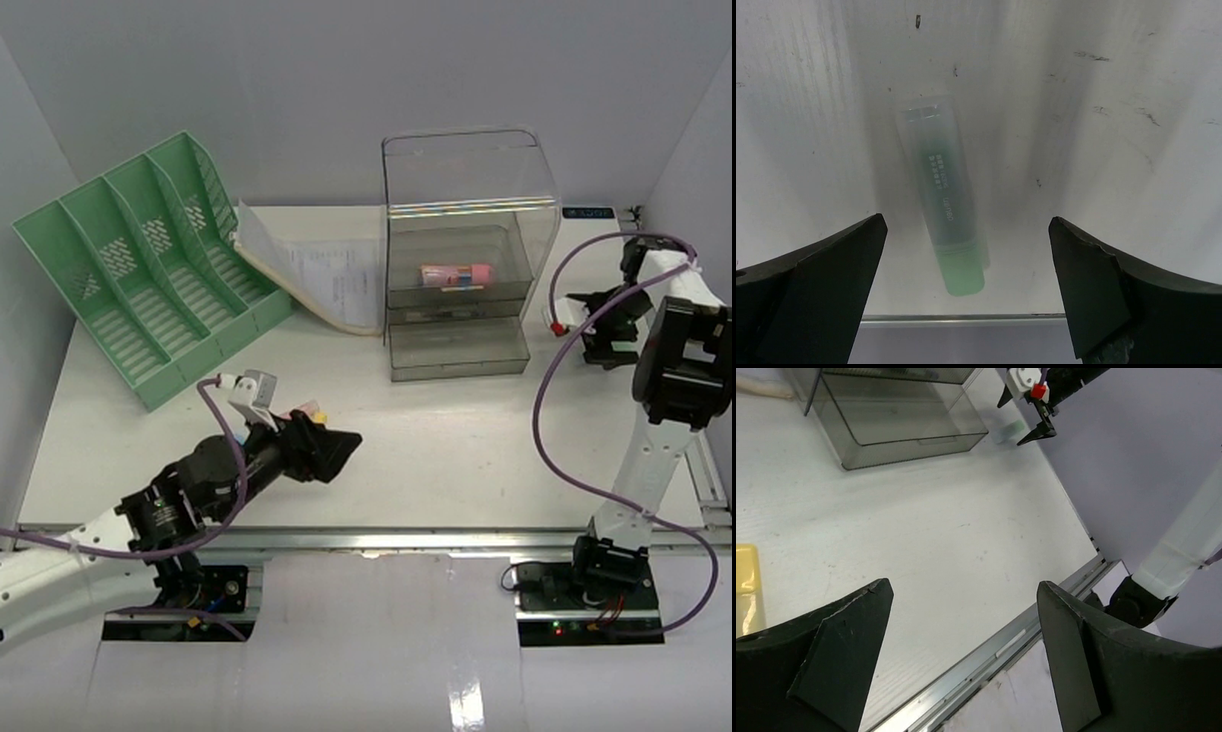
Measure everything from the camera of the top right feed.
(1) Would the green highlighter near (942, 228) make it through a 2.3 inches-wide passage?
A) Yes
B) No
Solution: A
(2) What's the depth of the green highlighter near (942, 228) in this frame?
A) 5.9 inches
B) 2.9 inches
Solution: A
